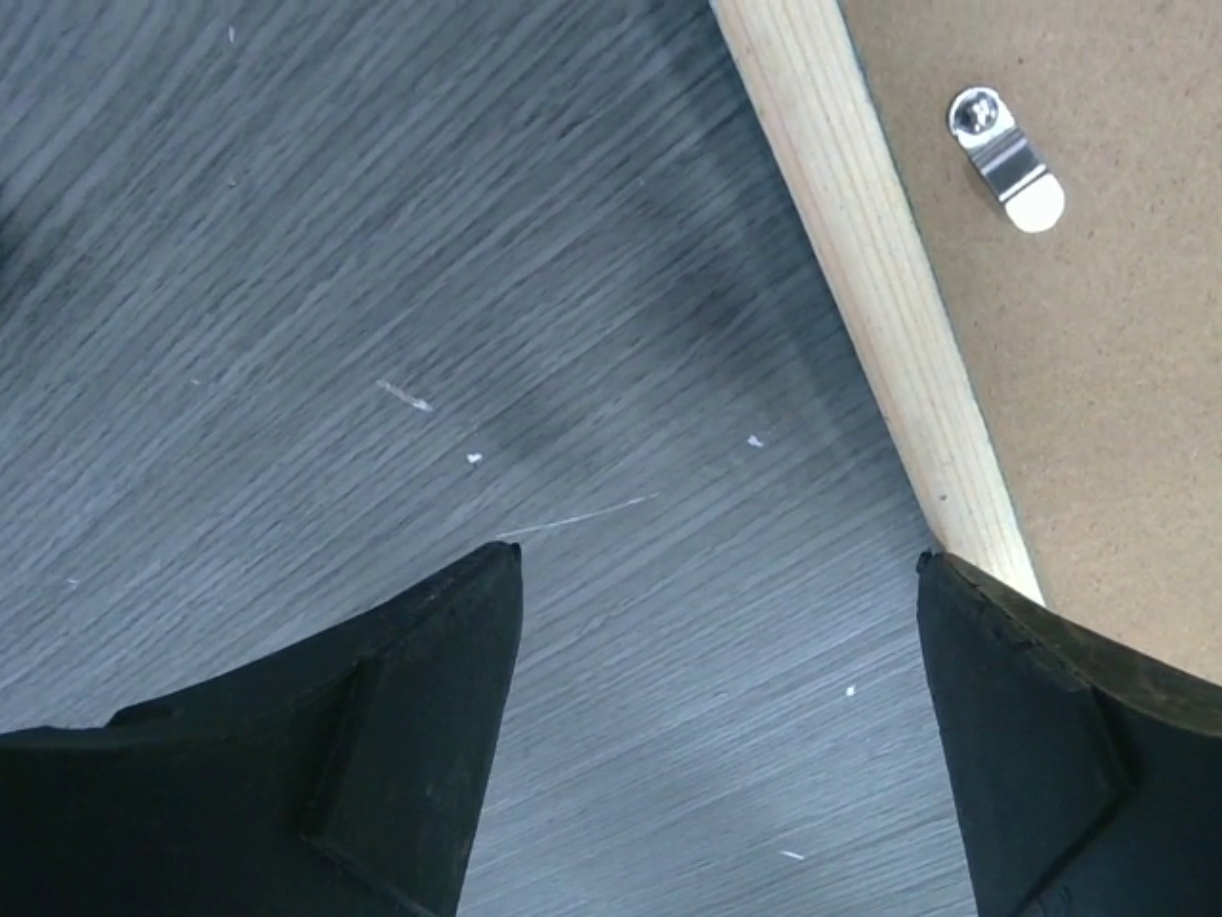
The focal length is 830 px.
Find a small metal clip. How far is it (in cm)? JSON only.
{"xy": [988, 134], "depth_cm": 12.5}
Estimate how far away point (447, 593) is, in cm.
11.5
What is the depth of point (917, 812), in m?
0.221
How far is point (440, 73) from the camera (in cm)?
12.5
